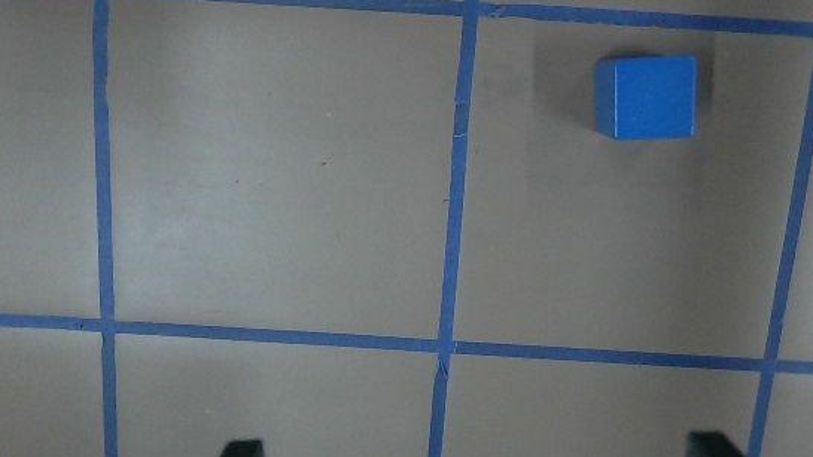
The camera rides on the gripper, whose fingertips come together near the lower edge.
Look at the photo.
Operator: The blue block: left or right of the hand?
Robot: right
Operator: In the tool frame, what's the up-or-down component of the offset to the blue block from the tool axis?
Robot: up 9.7 cm
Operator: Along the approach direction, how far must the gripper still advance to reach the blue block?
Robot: 26.7 cm
